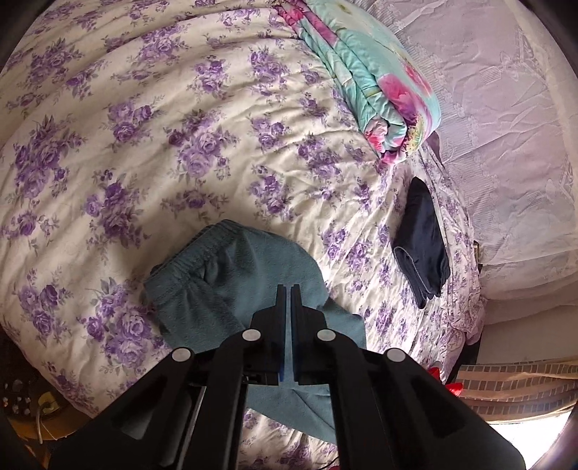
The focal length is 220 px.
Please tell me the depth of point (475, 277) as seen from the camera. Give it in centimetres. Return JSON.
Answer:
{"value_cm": 65.8}
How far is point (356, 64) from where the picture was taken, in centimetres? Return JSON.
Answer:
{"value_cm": 29.9}
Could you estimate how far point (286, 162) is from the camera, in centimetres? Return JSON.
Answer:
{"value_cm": 25.3}
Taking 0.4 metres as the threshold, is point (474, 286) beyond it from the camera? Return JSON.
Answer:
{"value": true}
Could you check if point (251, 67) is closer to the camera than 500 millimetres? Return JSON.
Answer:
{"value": true}
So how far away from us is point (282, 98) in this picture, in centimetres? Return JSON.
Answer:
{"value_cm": 25.6}
